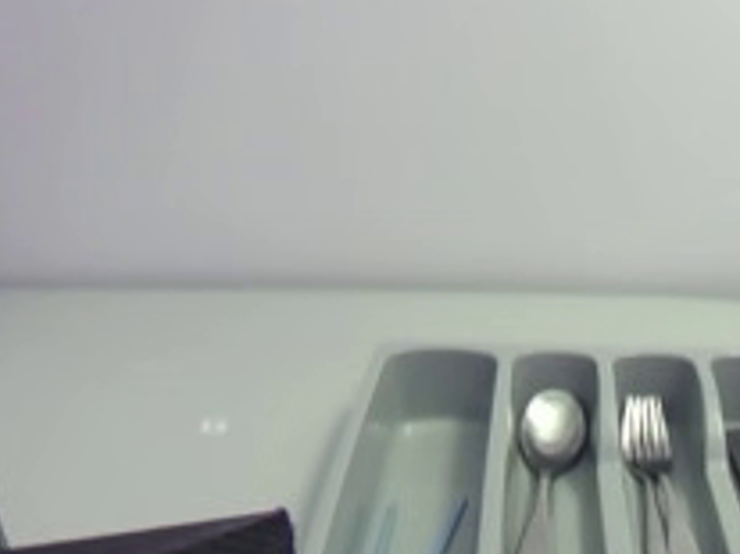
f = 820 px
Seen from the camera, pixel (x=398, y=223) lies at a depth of 80 centimetres.
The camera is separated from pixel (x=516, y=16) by 70 centimetres.
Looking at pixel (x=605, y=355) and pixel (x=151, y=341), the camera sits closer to pixel (x=605, y=355).
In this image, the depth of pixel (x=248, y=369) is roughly 66 centimetres.
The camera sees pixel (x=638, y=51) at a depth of 69 centimetres.
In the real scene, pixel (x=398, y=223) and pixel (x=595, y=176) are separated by 20 centimetres, point to point.
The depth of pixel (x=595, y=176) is 74 centimetres.
